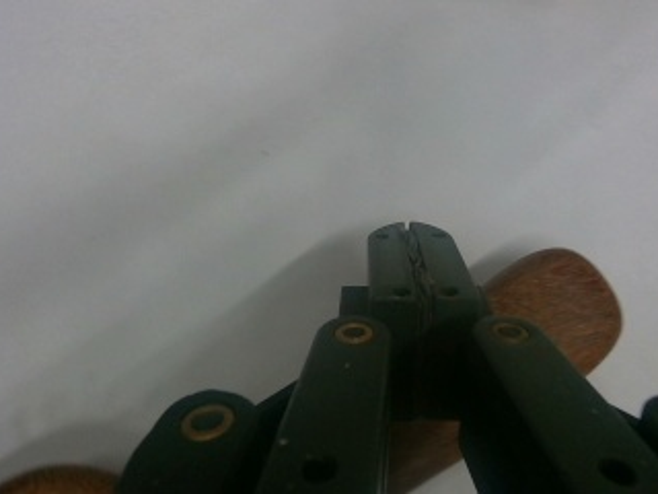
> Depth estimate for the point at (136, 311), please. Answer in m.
It's 0.115 m away.
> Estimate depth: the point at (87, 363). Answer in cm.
11.3 cm, roughly.
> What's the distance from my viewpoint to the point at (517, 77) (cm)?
Its depth is about 13.0 cm.
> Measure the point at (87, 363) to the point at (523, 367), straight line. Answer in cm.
They're about 10.1 cm apart.
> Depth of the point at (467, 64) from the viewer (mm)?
About 130 mm from the camera.
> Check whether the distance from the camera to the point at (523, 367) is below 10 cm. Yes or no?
Yes.
